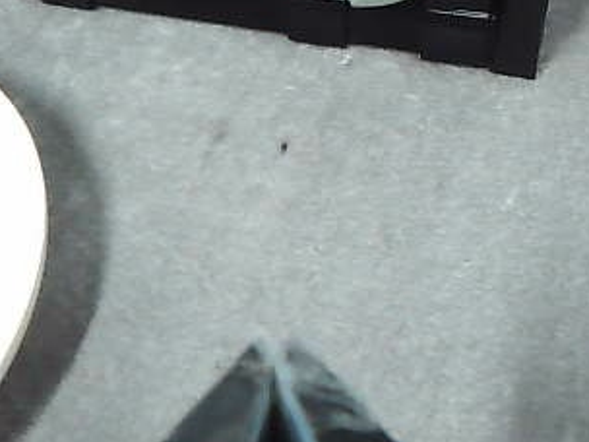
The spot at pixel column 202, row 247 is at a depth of 0.290 m.
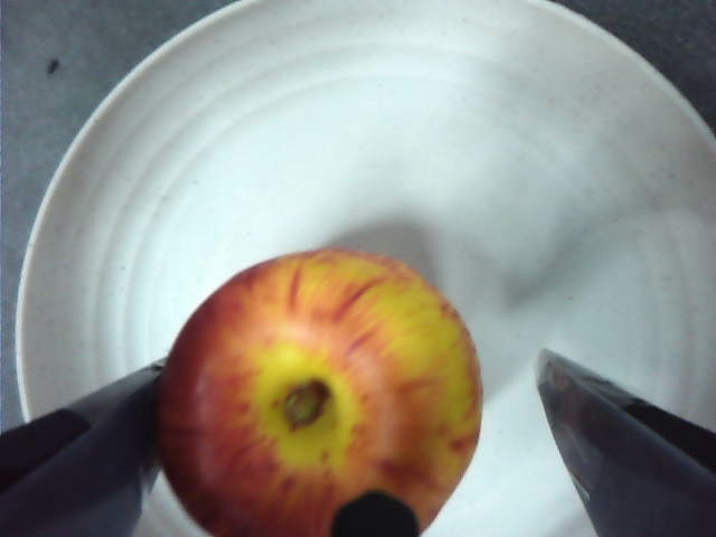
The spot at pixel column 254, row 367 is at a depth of 0.092 m.
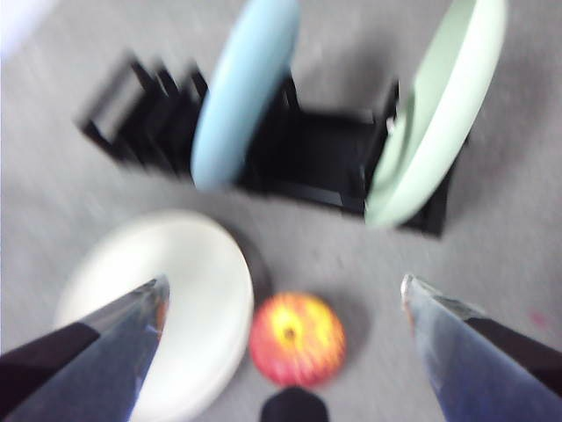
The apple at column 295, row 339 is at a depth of 0.284 m.
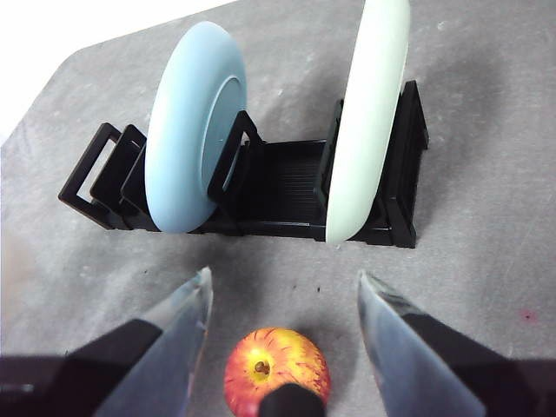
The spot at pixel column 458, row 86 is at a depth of 0.400 m.
